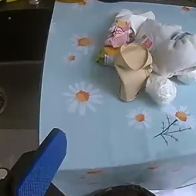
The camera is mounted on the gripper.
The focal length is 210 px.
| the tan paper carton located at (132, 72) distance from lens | 32 cm |
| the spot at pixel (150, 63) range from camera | 32 cm |
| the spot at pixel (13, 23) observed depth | 52 cm |
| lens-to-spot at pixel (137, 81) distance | 34 cm |
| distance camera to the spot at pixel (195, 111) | 35 cm |
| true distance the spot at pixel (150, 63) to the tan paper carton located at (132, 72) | 3 cm |
